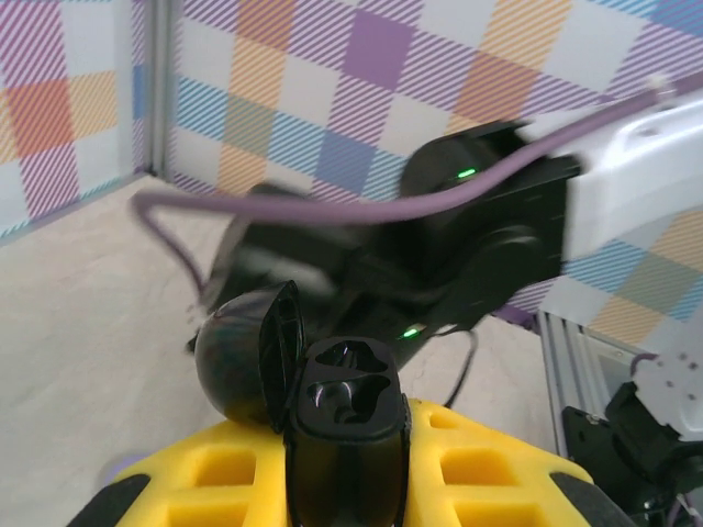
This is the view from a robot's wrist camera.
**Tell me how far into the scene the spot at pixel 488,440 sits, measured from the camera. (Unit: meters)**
0.069 meters.

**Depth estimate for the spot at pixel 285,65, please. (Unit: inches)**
26.1 inches.

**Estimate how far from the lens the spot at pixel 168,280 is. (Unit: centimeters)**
55.0 centimeters.

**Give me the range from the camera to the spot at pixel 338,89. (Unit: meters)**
0.658 meters.

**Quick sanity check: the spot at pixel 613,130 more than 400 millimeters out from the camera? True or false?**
False.

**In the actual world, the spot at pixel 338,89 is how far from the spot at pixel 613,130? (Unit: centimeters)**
52.9 centimeters.

